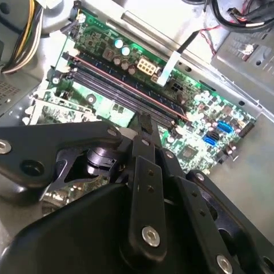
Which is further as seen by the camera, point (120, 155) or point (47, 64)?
point (47, 64)

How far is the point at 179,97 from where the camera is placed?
259mm

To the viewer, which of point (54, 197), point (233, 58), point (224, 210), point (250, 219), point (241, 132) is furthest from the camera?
point (54, 197)

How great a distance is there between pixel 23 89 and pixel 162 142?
0.174 meters

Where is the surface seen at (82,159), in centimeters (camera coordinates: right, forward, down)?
(-2.5, 10.6, 1.1)

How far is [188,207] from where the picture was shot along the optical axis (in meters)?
0.083

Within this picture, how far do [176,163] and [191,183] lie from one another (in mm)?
23

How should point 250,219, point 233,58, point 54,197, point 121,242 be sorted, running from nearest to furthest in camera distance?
1. point 121,242
2. point 233,58
3. point 250,219
4. point 54,197

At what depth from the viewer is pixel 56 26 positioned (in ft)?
0.768

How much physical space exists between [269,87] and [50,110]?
0.229 m

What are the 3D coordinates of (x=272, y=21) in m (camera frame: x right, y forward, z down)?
(0.101, 0.167, -0.086)

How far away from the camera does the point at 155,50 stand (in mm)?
247

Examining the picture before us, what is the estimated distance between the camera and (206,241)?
6.9 cm

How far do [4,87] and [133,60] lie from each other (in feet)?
0.431

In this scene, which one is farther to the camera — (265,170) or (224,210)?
(265,170)

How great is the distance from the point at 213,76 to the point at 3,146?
250 millimetres

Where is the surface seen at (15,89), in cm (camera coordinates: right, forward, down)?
(-12.1, 22.2, -4.7)

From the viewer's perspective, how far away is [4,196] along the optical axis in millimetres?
64

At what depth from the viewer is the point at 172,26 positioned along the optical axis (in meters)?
0.242

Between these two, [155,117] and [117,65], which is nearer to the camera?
[117,65]

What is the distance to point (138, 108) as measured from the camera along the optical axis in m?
0.267

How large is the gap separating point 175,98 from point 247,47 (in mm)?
100

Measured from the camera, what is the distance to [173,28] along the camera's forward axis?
0.799 ft
